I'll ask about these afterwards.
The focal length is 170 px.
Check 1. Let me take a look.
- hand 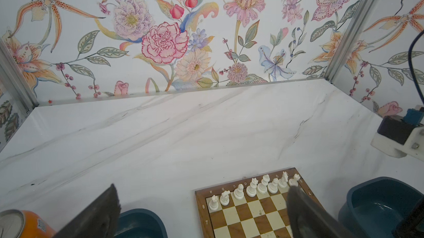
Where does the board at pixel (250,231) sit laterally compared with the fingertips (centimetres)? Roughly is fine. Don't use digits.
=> eight centimetres right
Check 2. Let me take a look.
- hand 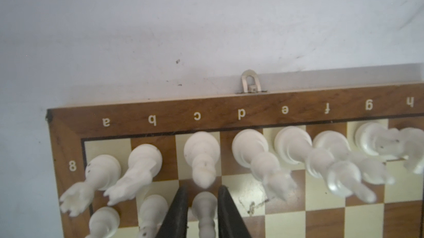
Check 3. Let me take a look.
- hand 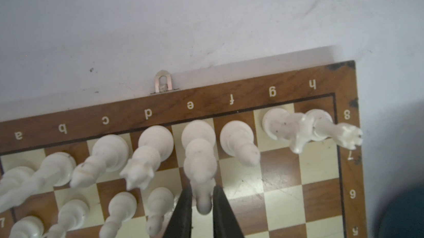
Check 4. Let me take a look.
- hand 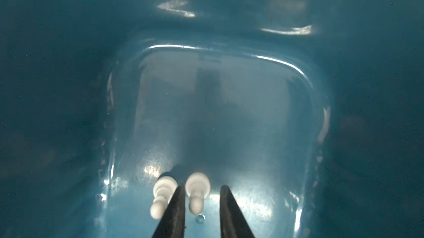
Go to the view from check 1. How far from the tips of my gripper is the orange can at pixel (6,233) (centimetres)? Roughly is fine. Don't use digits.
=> twenty-seven centimetres
